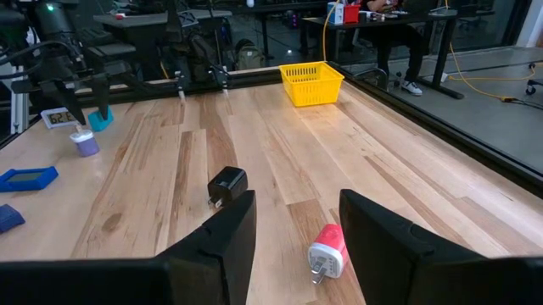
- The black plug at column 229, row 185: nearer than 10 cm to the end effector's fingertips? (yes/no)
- no
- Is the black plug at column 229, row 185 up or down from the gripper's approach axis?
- down
